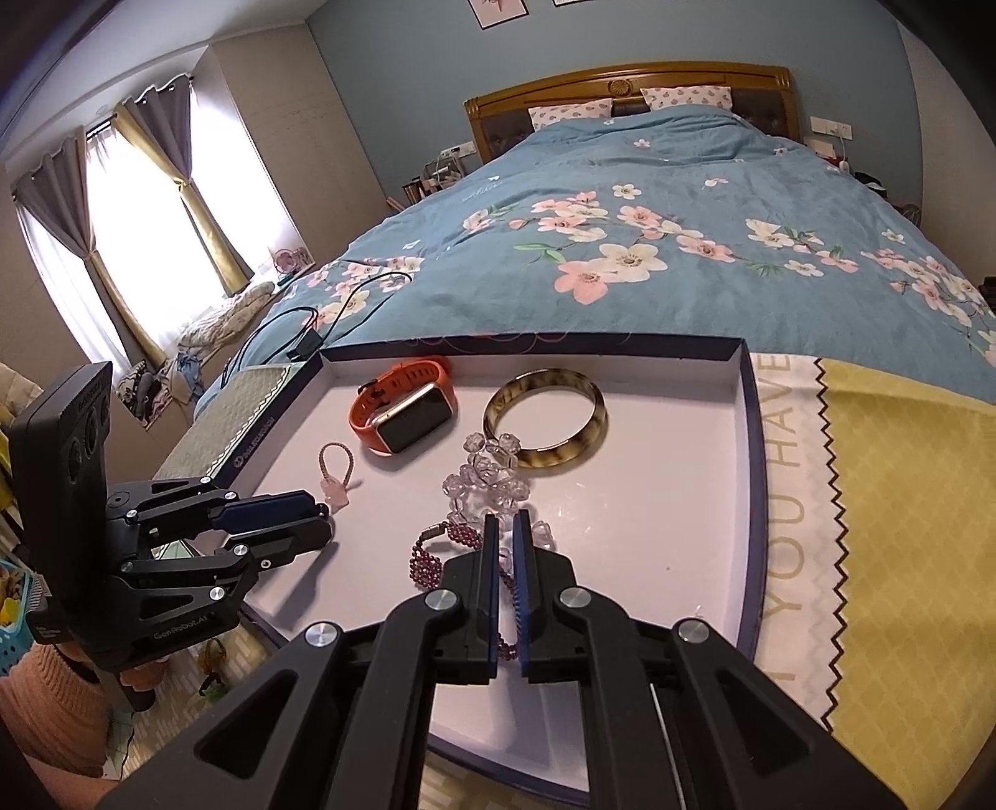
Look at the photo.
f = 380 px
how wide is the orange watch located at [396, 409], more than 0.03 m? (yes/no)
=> Yes
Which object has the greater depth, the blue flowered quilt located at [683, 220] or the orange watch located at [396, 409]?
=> blue flowered quilt
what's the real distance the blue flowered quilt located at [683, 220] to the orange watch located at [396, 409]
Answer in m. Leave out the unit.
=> 0.618
